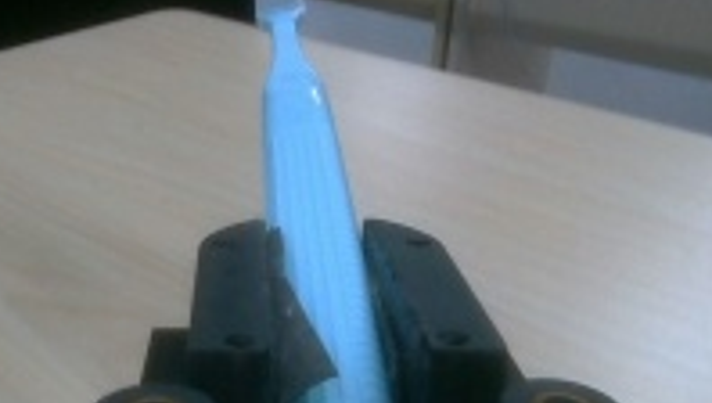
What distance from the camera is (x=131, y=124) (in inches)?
17.27

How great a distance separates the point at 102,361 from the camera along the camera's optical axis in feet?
0.855

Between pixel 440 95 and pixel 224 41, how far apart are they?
0.178m

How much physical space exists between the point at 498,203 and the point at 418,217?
0.043 metres

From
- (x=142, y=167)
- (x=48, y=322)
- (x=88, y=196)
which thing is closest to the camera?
(x=48, y=322)

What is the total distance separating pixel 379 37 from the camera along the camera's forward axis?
5.986 ft

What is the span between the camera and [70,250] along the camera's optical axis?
0.321m

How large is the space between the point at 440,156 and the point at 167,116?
6.24 inches

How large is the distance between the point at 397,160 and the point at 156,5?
1200 millimetres

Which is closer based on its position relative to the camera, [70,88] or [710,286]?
[710,286]

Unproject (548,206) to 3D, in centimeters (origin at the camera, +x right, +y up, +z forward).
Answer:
(8.8, -0.3, 38.1)

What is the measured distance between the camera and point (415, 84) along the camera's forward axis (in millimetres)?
520

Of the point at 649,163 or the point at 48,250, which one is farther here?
the point at 649,163

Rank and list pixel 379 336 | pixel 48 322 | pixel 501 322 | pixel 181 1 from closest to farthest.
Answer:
1. pixel 379 336
2. pixel 48 322
3. pixel 501 322
4. pixel 181 1

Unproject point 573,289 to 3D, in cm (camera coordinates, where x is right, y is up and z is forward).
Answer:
(8.4, -3.5, 32.2)

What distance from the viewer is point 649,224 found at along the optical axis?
37.3cm

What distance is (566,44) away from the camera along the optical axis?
5.319 ft

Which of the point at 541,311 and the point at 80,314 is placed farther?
the point at 541,311

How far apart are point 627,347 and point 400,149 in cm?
17.5

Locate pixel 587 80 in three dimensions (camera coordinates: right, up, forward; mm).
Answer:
(448, 235, 1628)

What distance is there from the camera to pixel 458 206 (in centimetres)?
37.6

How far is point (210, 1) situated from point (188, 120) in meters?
1.059

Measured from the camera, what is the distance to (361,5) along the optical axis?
1.810 metres
